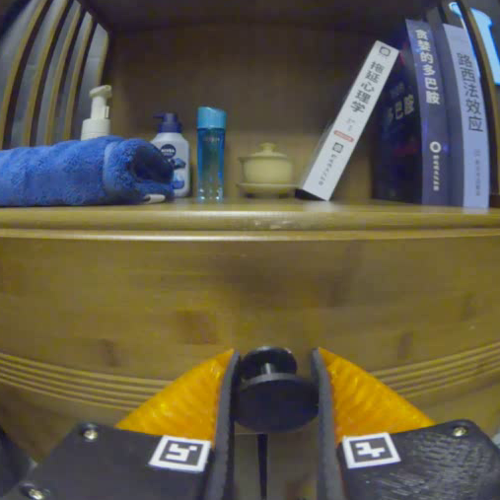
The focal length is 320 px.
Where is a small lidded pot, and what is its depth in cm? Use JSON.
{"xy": [266, 166], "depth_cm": 40.4}
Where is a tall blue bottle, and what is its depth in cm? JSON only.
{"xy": [210, 151], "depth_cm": 42.2}
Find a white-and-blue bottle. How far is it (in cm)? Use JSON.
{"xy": [172, 146], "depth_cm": 42.2}
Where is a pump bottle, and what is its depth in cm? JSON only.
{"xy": [97, 113], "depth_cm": 37.2}
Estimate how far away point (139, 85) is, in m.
0.469
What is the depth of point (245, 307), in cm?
15.9
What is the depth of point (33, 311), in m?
0.145
